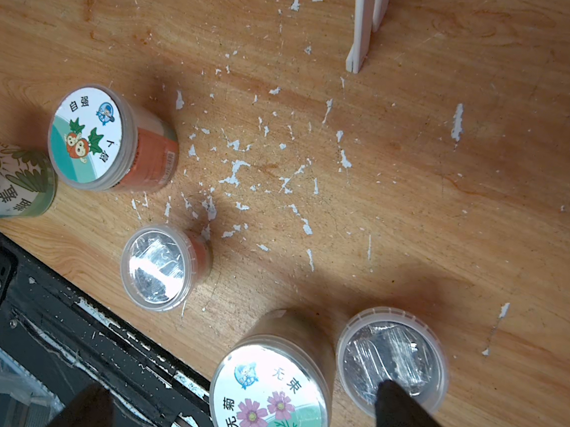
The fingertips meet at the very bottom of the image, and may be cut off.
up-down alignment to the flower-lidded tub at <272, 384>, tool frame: 111 millimeters down
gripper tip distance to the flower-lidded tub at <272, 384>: 145 millimeters
